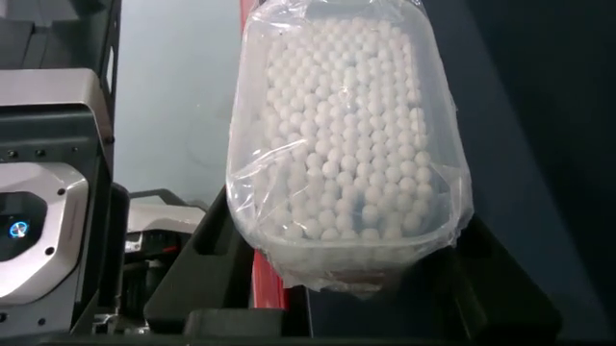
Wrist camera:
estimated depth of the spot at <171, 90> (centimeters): 117
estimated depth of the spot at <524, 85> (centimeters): 19
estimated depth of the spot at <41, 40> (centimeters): 37
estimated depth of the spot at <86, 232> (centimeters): 31
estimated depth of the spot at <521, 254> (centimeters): 15
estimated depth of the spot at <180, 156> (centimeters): 105
